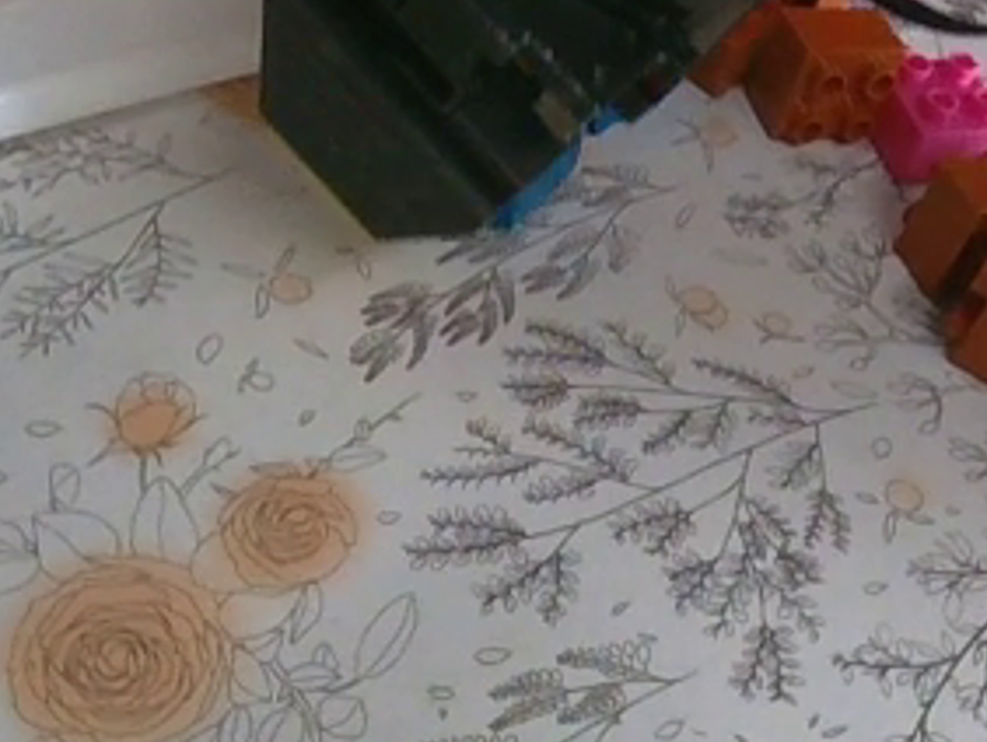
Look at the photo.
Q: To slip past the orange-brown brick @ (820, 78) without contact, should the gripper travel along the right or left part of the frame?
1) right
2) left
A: 2
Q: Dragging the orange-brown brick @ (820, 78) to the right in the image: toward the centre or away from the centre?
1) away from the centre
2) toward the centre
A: 1
